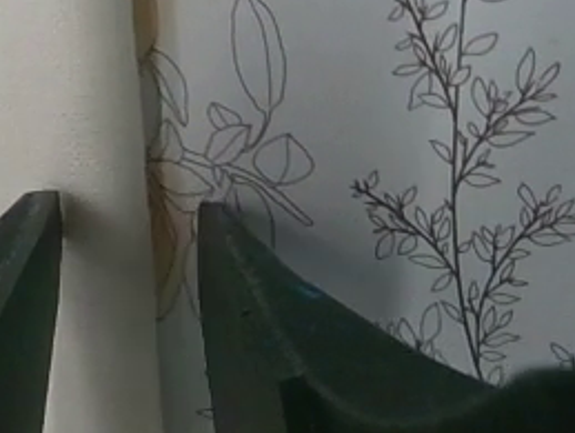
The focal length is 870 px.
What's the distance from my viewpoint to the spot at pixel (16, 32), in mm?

The depth is 137 millimeters.

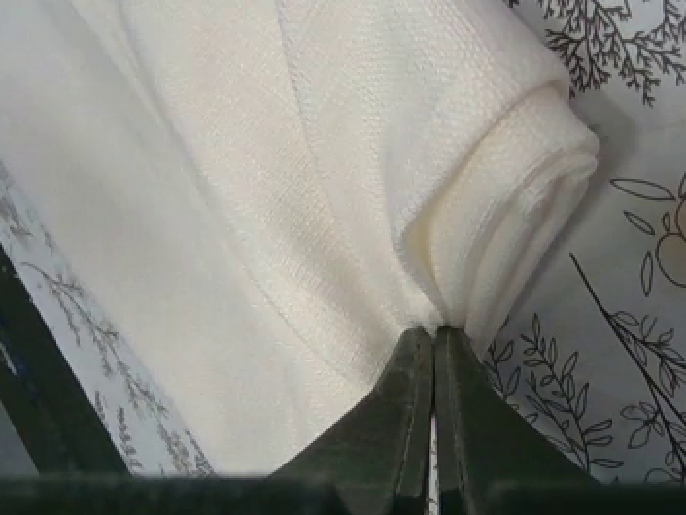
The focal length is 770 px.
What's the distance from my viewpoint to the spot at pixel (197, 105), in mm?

The depth is 169 millimeters.

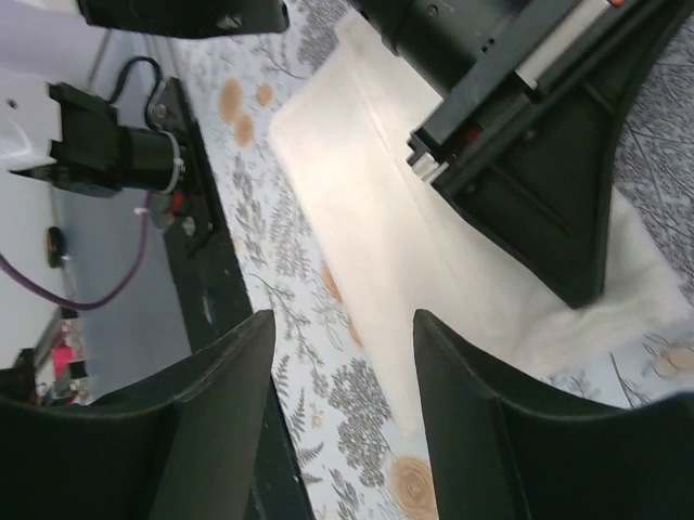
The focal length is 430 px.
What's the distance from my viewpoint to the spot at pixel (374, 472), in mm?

The depth is 284 millimeters.

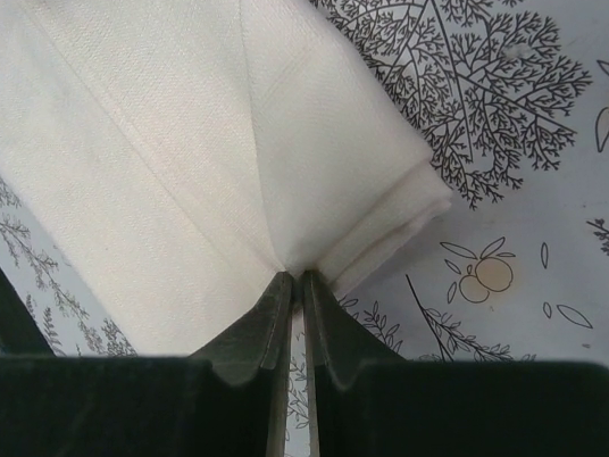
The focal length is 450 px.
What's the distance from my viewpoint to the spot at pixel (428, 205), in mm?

The depth is 120 millimeters.

